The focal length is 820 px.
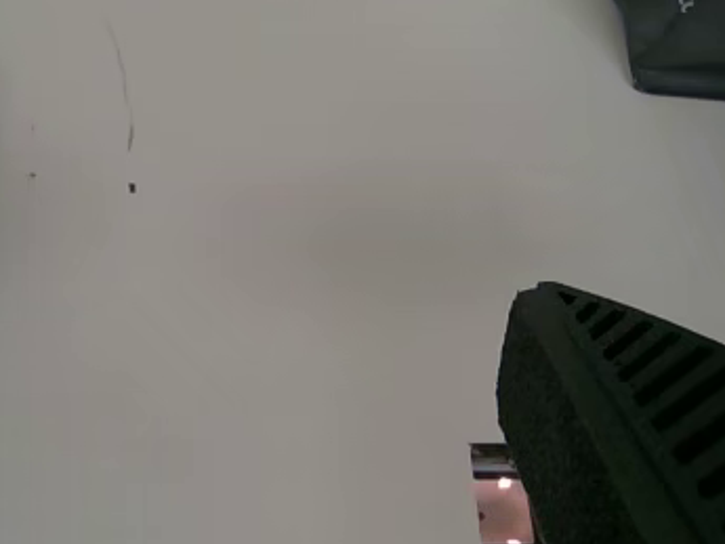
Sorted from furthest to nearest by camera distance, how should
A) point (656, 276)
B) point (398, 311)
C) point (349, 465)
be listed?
point (656, 276) > point (398, 311) > point (349, 465)

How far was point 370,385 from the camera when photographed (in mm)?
459

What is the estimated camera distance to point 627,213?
0.560 m

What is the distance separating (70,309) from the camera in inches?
16.81

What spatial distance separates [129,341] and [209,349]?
0.141ft

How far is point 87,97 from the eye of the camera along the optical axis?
48.4 centimetres

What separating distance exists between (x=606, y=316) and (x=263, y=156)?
41.4 centimetres

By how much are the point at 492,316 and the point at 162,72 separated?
9.98 inches

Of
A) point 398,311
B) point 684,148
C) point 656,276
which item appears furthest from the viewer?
point 684,148

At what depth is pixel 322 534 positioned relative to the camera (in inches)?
16.47

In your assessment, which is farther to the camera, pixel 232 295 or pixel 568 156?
pixel 568 156

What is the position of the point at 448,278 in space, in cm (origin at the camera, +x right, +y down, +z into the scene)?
(5.0, 0.3, 50.2)

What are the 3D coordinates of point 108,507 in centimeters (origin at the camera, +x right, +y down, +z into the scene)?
(-12.4, 11.5, 39.2)

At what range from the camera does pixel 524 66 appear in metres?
0.592

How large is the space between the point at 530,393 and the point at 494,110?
483 mm

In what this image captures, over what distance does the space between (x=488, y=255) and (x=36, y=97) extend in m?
0.292

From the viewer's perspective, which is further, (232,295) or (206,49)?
(206,49)

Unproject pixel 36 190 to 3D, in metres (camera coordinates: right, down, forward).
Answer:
(-0.186, -0.047, 0.449)

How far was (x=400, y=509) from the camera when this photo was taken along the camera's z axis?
1.428 feet

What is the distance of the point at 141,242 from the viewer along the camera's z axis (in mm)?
455

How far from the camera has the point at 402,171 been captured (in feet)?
1.724

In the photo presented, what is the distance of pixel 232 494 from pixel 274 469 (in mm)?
25

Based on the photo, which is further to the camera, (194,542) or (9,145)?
(9,145)
